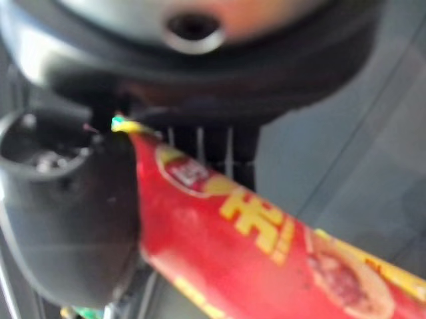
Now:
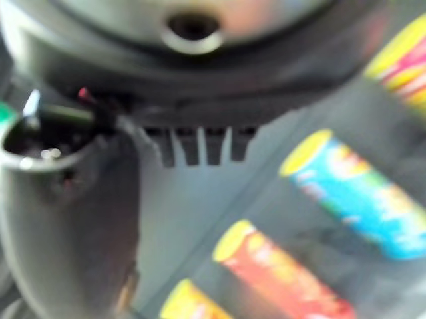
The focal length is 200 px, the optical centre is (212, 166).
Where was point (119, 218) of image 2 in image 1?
on the gripper
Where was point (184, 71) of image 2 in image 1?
on the gripper
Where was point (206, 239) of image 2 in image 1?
[319, 199]
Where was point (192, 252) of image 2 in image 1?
[305, 215]
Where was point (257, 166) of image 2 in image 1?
[377, 98]
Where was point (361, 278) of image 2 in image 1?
out of view
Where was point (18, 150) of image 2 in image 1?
on the gripper
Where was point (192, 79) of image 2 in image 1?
on the gripper
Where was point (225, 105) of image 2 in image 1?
on the gripper
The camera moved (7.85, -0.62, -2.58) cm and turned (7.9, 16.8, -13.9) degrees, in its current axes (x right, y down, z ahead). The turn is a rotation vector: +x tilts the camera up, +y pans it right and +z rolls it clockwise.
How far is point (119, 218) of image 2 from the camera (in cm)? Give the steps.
Match in image 1: it moves with the camera, so can't triangulate
Depth by eye ≈ 6.8 cm
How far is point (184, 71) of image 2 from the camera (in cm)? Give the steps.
Match in image 1: it moves with the camera, so can't triangulate
Depth by eye ≈ 4.7 cm
